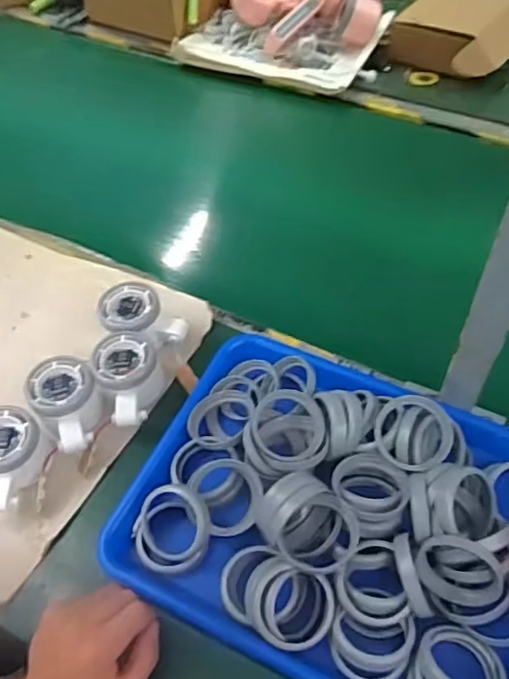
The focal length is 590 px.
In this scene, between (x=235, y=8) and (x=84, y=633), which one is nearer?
(x=84, y=633)

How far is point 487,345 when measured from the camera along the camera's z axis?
1.382 feet

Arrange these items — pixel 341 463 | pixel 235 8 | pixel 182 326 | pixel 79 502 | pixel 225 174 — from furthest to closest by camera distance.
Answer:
pixel 225 174 → pixel 235 8 → pixel 182 326 → pixel 79 502 → pixel 341 463

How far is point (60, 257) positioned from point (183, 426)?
0.903ft

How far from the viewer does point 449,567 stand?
41.7 centimetres

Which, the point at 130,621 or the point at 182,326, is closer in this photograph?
the point at 130,621

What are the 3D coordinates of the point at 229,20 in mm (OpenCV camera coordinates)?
(-36, -475, 915)

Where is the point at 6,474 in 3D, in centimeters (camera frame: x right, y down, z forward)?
(-20.2, 11.1, 48.1)

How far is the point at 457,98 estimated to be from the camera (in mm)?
801

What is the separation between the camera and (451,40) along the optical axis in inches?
30.80

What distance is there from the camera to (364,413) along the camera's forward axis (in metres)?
0.475

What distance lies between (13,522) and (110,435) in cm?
10.5

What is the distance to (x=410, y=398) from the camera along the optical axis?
18.48 inches

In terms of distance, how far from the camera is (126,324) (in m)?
0.542

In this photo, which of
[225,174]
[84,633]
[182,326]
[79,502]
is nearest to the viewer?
[84,633]

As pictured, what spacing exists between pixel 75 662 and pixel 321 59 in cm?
79.6

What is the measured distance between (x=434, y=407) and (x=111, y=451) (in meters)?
0.275

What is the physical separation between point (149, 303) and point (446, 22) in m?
0.563

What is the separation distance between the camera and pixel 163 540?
1.555 feet

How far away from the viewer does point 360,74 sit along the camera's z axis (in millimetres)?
810

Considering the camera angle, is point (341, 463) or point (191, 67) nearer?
point (341, 463)

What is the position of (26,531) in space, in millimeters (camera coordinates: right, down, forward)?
(-187, 158, 480)

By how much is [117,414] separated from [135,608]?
16.5 cm
